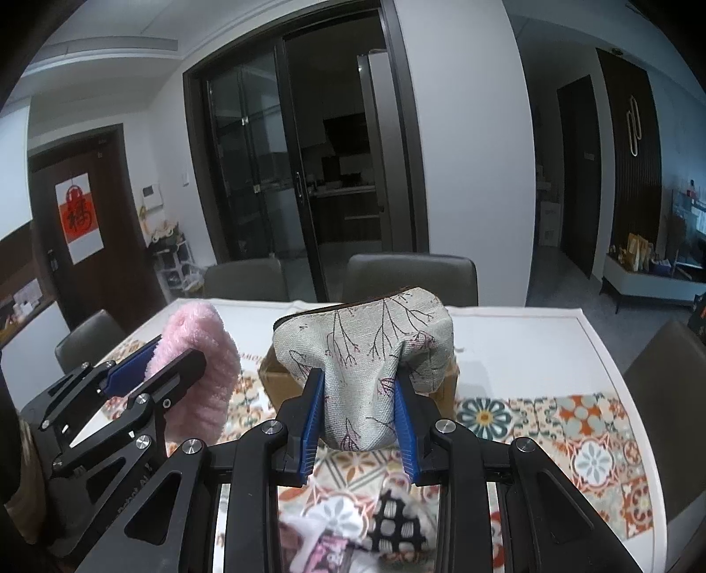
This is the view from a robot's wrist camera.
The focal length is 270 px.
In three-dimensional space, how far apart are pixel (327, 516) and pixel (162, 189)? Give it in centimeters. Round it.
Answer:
Pixel (327, 516) and pixel (162, 189) are 247 cm apart.
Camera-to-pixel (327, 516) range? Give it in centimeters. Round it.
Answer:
In camera coordinates, pixel (327, 516) has a depth of 26 cm.
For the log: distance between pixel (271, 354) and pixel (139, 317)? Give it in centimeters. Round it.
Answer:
Pixel (271, 354) and pixel (139, 317) are 211 cm apart.
